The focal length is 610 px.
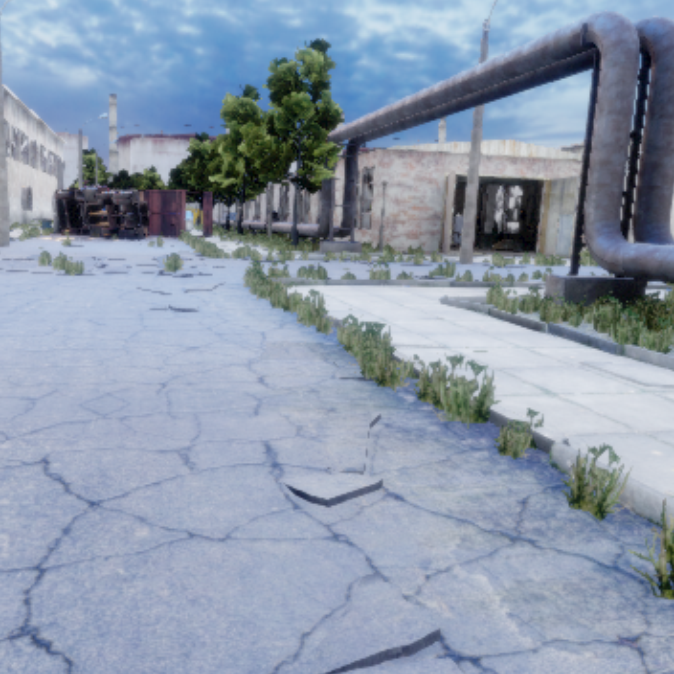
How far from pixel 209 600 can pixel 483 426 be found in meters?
2.92

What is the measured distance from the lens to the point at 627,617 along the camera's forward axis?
2585 mm

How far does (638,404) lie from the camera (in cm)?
572

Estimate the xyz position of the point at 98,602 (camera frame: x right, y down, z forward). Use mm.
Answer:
(-930, 1022, 2302)

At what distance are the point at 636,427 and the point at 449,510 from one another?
7.87 feet

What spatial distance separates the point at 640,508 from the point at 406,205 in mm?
28163

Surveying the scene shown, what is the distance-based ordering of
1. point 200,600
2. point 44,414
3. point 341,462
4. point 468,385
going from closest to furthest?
point 200,600, point 341,462, point 44,414, point 468,385

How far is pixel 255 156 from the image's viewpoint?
26.4 metres

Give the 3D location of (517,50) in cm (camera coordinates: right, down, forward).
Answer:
(377, -615, 1350)

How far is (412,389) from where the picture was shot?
18.7ft

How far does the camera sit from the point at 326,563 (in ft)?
8.97

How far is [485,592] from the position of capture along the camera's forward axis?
2.65 meters

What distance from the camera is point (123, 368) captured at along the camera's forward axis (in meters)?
5.75

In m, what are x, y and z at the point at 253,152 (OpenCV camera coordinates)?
(-3.72, -8.03, 26.00)

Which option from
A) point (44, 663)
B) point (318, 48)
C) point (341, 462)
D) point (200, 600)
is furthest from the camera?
point (318, 48)

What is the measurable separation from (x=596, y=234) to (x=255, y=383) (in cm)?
821

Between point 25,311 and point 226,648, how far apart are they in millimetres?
7902

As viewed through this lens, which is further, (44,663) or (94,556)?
(94,556)

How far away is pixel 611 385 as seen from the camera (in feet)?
20.9

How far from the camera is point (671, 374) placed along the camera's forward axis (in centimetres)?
694

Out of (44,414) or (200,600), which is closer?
(200,600)

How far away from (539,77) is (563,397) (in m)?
11.3

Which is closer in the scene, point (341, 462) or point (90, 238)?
point (341, 462)
